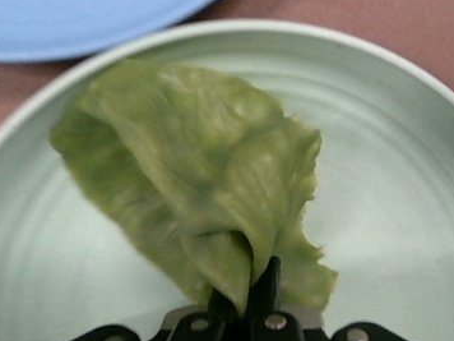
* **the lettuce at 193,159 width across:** 65 millimeters
